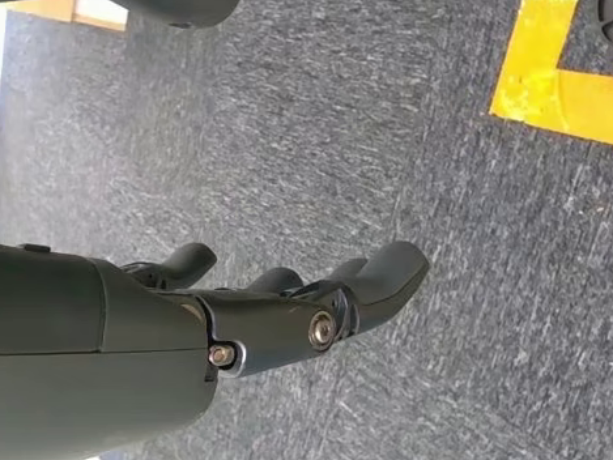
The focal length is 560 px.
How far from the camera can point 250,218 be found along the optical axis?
0.957 m

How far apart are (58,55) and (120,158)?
2.285 ft

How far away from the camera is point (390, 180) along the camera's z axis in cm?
71.6

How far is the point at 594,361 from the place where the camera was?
0.530 metres

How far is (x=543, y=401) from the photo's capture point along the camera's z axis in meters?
0.565

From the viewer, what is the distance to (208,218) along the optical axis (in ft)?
3.498

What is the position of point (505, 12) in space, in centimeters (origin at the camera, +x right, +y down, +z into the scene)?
(20.4, -22.5, 59.5)

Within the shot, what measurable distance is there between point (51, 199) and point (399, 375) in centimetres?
158.2

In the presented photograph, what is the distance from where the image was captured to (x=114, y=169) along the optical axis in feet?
4.733

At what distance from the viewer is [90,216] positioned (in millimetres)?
1577

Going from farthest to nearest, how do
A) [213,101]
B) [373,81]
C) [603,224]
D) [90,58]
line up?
[90,58] → [213,101] → [373,81] → [603,224]

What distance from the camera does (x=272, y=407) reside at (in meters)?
0.910

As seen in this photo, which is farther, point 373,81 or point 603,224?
point 373,81

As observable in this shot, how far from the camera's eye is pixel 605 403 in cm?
52.2

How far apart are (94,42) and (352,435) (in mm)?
1313

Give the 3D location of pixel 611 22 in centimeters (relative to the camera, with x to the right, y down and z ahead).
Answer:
(26.6, -18.2, 51.1)

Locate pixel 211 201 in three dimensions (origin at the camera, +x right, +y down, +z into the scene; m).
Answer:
(-0.182, -0.053, 1.054)

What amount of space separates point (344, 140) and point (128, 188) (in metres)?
0.760

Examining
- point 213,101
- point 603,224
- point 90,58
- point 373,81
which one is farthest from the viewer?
point 90,58

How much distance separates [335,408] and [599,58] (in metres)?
0.536

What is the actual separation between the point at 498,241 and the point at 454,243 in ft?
0.182

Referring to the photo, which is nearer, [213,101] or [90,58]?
[213,101]

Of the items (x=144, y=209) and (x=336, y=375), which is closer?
(x=336, y=375)
